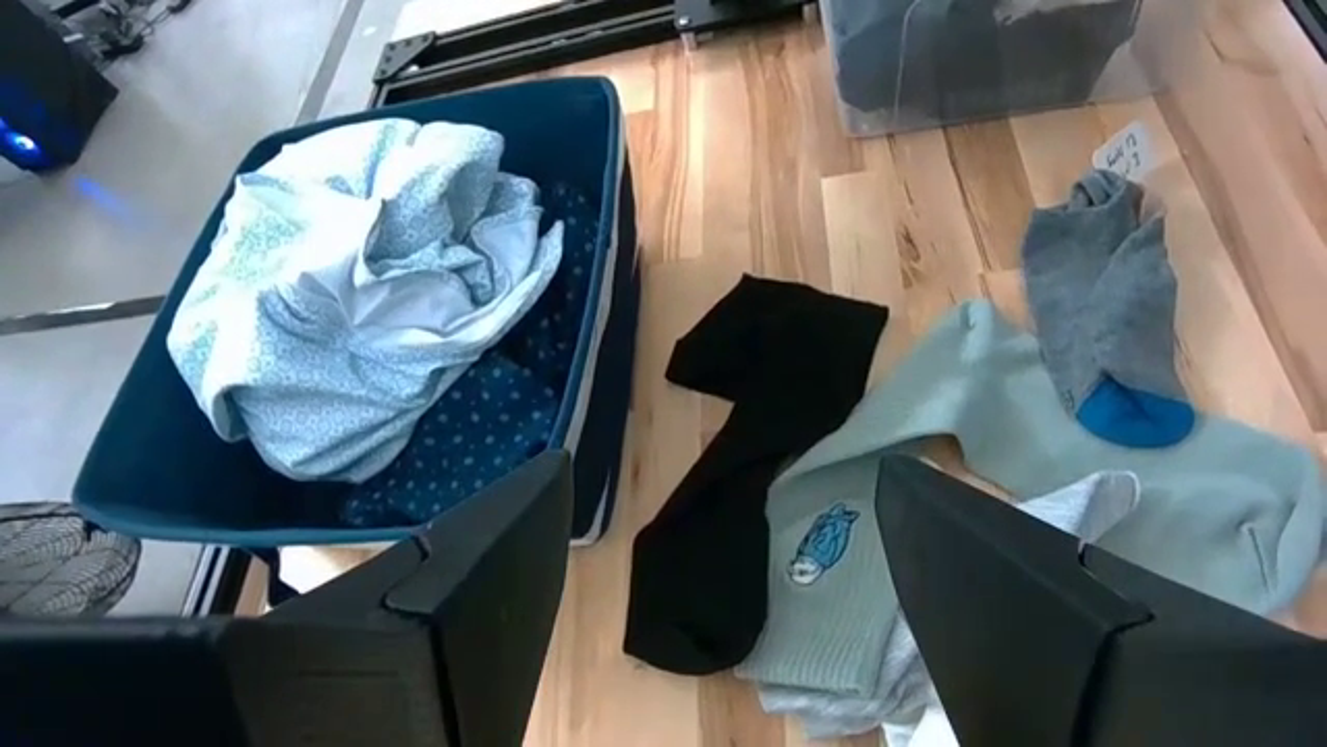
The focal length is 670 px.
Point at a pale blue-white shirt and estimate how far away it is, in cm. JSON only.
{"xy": [374, 270], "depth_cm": 33.9}
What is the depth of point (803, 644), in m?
0.321
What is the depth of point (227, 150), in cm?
248.6
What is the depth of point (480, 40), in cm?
68.5
